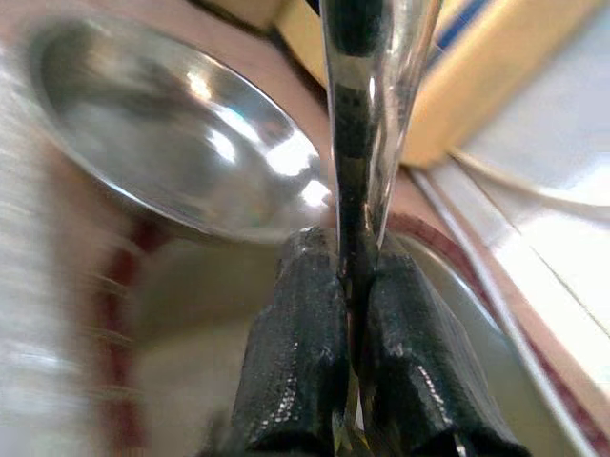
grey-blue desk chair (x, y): not in view
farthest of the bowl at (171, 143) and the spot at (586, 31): the spot at (586, 31)
